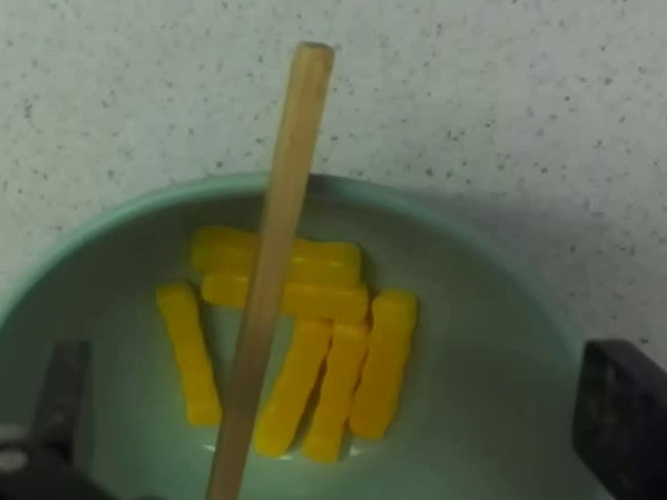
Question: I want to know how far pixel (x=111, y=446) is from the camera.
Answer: 281mm.

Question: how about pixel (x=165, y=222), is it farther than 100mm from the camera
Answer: Yes.

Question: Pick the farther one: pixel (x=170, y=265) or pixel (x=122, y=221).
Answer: Pixel (x=170, y=265).

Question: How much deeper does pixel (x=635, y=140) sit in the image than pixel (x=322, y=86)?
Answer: 113mm.

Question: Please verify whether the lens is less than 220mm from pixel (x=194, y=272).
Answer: No.

